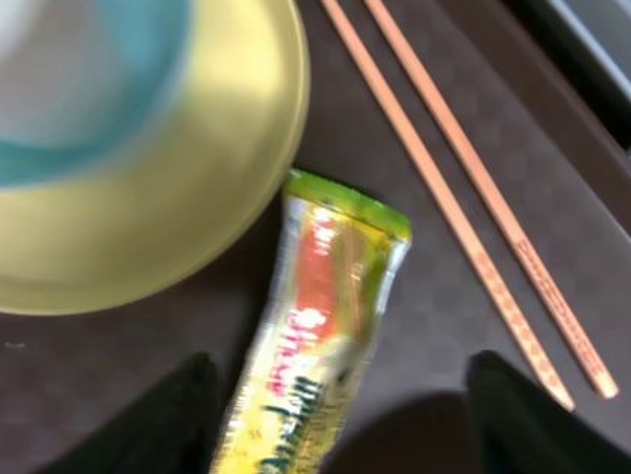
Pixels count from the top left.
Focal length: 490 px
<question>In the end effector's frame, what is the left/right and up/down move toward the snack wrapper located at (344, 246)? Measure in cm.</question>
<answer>Go 0.2 centimetres right and 2.7 centimetres down.</answer>
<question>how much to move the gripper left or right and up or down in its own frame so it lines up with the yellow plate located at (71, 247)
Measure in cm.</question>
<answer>The gripper should go 10.6 centimetres left and 2.9 centimetres down.</answer>
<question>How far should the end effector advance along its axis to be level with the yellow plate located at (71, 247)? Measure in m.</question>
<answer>Estimated 0.097 metres.</answer>
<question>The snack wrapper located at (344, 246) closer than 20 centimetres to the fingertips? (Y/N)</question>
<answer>Y</answer>
